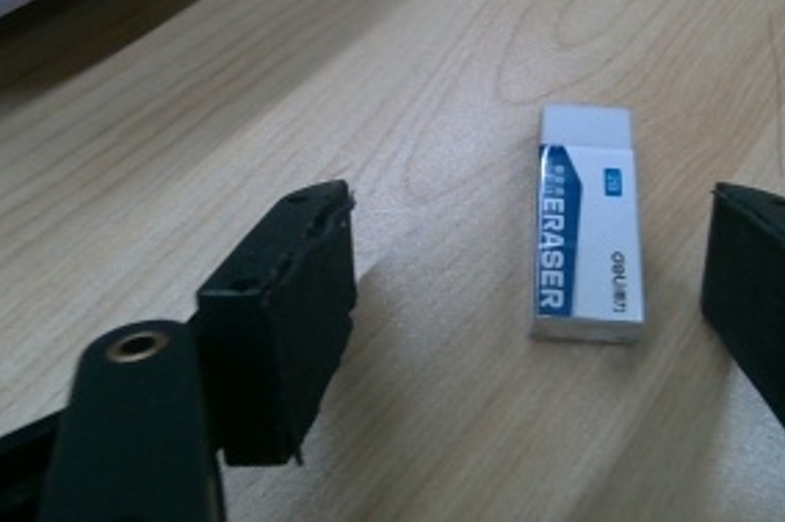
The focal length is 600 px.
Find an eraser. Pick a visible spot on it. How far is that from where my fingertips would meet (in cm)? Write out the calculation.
Where the fingertips would meet: pixel (524, 230), depth: about 11.4 cm
Eraser: pixel (587, 274), depth: about 9.7 cm
Ahead = object depth - fingertip depth = 9.7 - 11.4 = -1.7 cm
Right of the fingertips: about 0.9 cm
Down from the fingertips: about 0.6 cm
Distance = sqrt(ahead^2 + right^2 + down^2) = sqrt((-1.7)^2 + 0.9^2 + 0.6^2) = 2.0 cm
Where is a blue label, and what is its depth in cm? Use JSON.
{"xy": [559, 191], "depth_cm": 10.5}
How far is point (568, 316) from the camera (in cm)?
9.4
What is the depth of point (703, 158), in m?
0.122
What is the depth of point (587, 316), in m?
0.094
